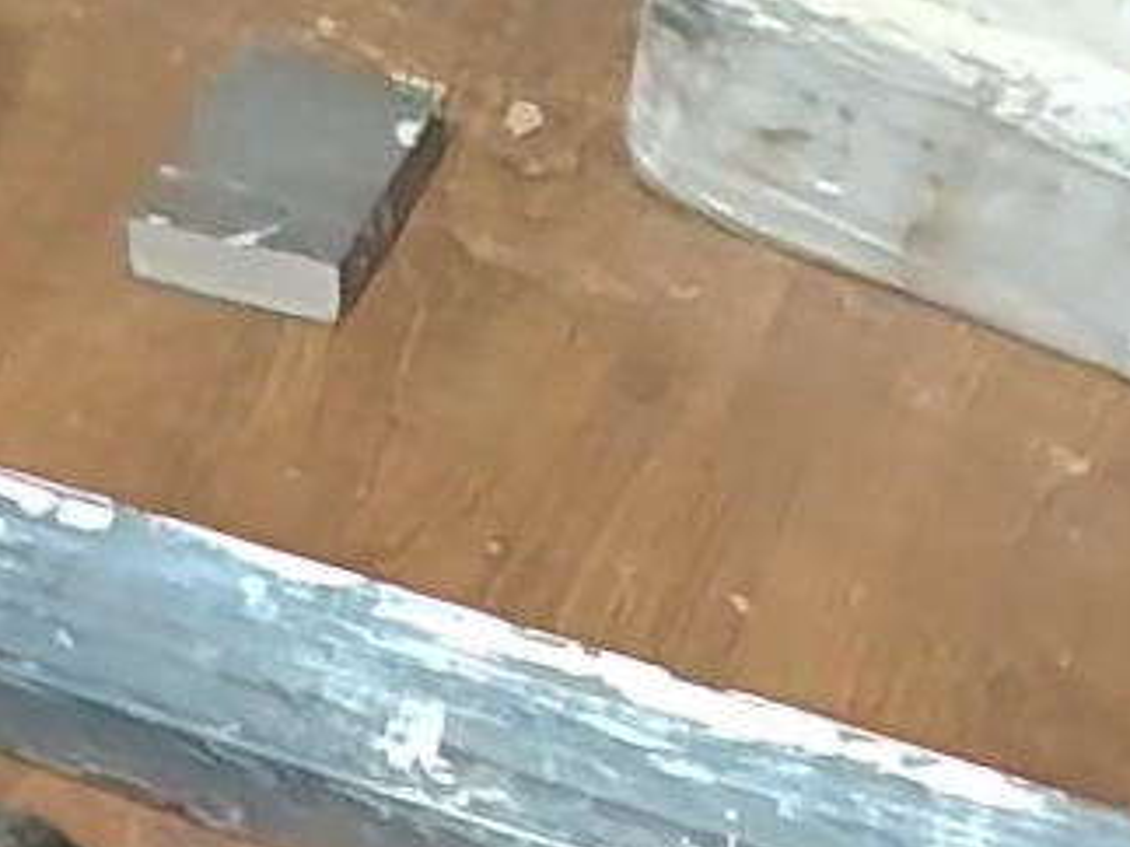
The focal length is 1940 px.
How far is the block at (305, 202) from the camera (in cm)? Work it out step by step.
Opposite edges: (349, 56), (224, 302)
True size ≈ 8.8 cm
Size in the image = √((349 − 224)² + (302 − 56)²) = 276 px
Depth = focal length × true size ÷ size in the image = 1940 × 8.8 ÷ 276 = 61.9 cm
